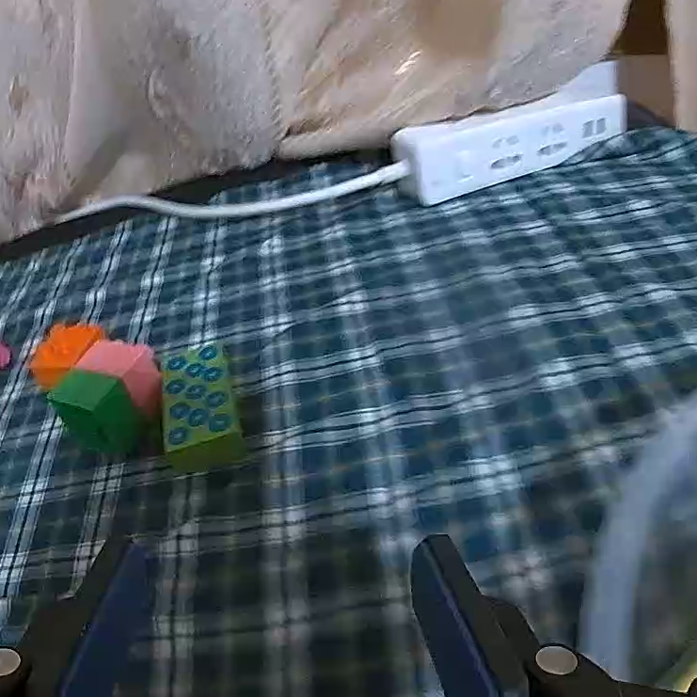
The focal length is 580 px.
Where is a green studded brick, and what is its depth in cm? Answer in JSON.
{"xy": [202, 433], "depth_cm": 22.0}
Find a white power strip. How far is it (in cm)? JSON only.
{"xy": [453, 157], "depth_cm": 31.9}
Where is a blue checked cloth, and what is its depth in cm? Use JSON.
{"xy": [464, 369], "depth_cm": 23.0}
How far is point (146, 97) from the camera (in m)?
0.35
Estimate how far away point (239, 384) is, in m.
0.26
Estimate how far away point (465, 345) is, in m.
0.24
